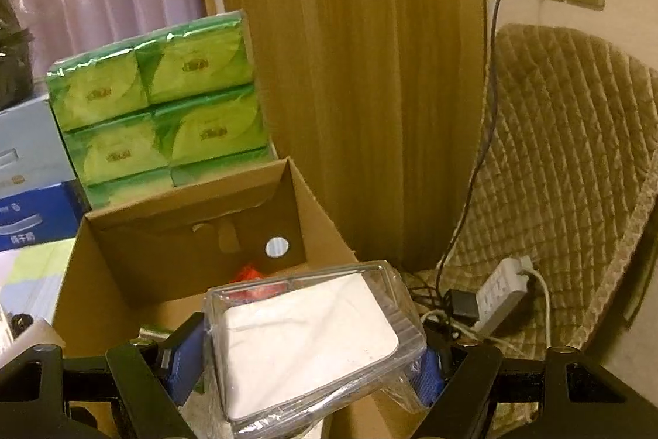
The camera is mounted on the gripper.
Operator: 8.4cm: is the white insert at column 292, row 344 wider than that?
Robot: no
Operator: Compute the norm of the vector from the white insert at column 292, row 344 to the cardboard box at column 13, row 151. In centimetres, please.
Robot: 57.9cm
